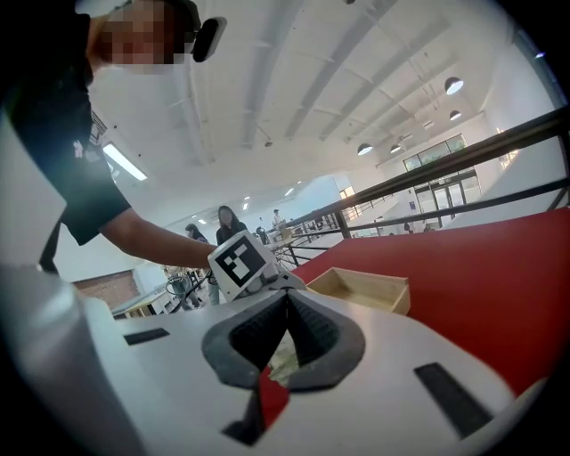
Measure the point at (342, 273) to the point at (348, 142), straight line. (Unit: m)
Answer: ~6.957m
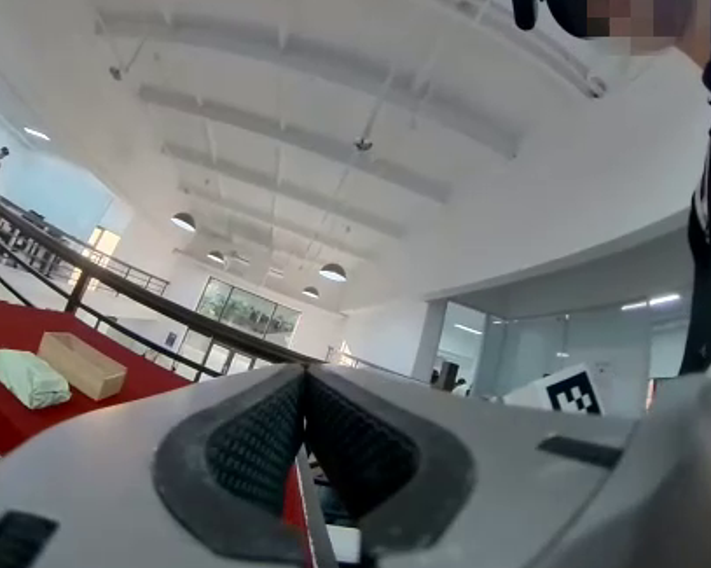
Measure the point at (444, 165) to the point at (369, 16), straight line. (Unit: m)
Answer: ~2.109m
